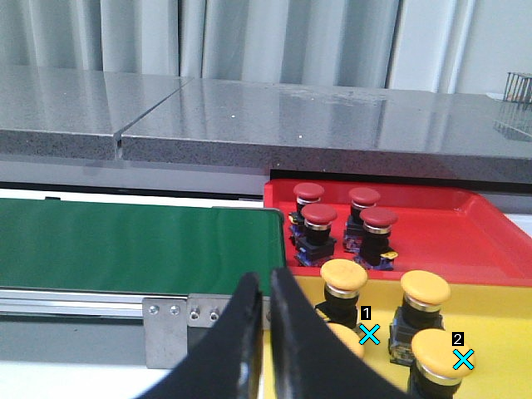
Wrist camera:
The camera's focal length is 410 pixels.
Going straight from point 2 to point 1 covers 0.127 m.
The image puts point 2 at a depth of 0.253 m.
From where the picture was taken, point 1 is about 0.374 m away.
